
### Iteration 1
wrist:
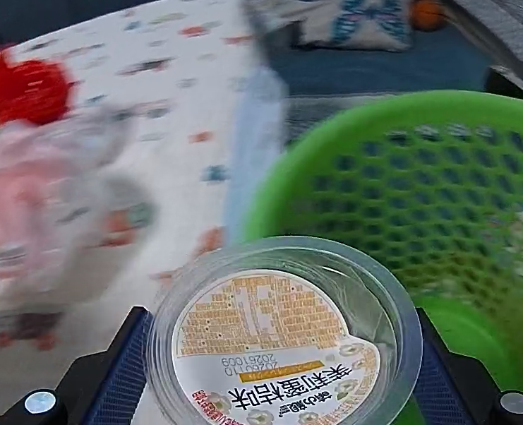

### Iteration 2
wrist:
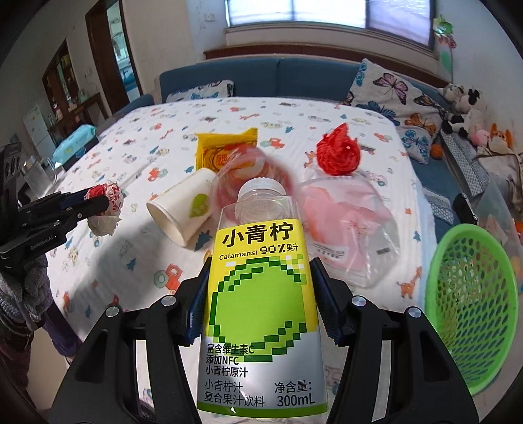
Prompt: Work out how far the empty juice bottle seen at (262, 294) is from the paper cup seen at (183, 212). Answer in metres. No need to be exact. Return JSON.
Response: {"answer_m": 0.14}

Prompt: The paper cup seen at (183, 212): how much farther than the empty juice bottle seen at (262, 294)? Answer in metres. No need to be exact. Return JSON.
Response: {"answer_m": 0.11}

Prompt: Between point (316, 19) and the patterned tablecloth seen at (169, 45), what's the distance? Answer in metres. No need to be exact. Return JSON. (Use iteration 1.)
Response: {"answer_m": 0.69}

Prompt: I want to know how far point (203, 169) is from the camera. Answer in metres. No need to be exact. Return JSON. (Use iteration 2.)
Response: {"answer_m": 0.24}

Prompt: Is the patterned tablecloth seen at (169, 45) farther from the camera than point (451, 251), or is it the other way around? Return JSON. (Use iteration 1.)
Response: {"answer": "patterned tablecloth seen at (169, 45)"}

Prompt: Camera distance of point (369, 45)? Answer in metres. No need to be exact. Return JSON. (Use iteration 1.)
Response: {"answer_m": 0.98}

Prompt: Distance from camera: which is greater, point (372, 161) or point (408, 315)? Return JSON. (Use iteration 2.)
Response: {"answer": "point (372, 161)"}

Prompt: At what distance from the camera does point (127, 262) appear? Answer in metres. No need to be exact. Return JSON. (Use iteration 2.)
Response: {"answer_m": 0.22}

